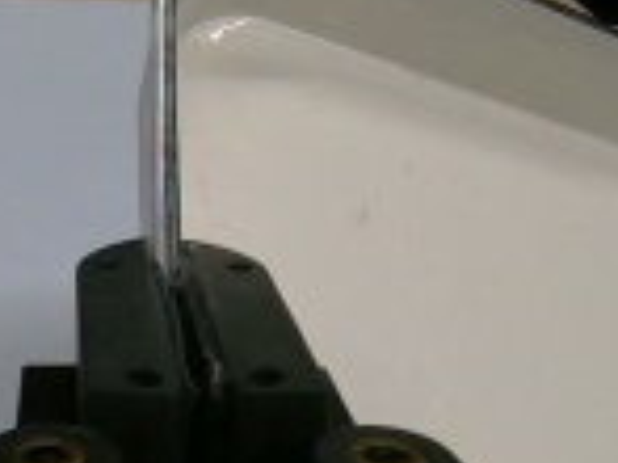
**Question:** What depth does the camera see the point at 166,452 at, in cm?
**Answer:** 8 centimeters.

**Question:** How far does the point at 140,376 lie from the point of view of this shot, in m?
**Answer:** 0.08 meters.

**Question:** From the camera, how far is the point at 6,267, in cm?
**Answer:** 27 centimeters.

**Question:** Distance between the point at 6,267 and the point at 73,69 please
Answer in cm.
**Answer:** 12 centimeters.

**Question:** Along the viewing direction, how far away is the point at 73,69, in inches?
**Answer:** 14 inches.

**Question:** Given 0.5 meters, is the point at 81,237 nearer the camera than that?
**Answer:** Yes.

